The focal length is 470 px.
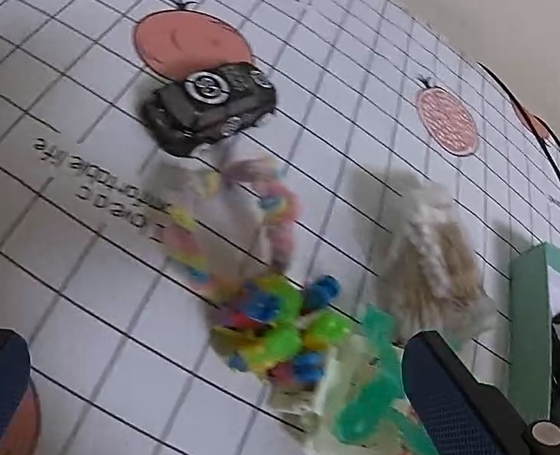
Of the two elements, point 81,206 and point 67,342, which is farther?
point 81,206

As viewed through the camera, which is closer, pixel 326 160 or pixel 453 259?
pixel 453 259

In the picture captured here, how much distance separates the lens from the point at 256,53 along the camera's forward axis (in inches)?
10.04

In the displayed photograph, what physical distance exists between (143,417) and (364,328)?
0.087m

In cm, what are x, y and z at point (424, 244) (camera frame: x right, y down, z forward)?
(6.5, 0.8, 20.5)

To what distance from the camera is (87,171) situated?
0.177m

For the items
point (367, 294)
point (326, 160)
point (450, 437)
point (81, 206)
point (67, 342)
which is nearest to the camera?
point (450, 437)

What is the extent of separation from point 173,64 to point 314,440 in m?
0.184

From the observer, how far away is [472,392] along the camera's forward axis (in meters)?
0.086

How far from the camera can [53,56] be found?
0.191m

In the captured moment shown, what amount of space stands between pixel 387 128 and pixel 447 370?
213 mm

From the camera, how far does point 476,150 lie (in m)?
0.327

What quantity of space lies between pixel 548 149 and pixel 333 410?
0.373 m

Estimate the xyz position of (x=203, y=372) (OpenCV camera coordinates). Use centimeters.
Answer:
(-2.7, 5.4, 16.7)

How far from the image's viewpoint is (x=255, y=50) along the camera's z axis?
0.256 metres

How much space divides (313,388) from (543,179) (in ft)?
1.073

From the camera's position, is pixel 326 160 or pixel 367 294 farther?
pixel 326 160

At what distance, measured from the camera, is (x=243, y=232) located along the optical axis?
7.91 inches

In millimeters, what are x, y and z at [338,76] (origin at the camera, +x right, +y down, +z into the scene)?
(38, -92, 281)

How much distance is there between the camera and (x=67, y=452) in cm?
13.2

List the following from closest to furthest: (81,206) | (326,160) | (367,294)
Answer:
(81,206), (367,294), (326,160)

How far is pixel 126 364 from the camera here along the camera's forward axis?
15.5cm

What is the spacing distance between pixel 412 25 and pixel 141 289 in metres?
0.322
